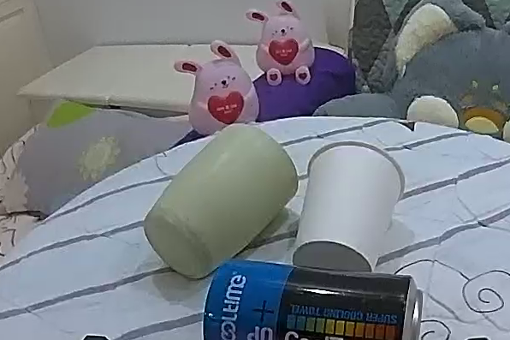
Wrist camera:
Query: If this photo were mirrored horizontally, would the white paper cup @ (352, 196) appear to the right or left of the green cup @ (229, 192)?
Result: left
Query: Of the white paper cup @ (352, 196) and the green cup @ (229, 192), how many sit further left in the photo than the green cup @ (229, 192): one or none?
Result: none
